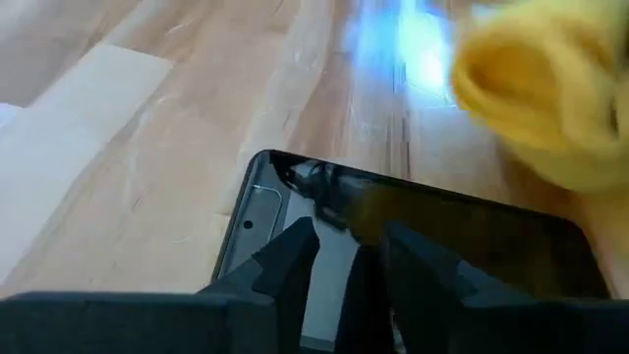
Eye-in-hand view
The lateral and vertical move bringing the gripper in line with the phone is 7.2 centimeters to the right and 1.1 centimeters down.
Depth-wise, along the approach, the phone lies in front of the fingers by 1.2 centimeters.
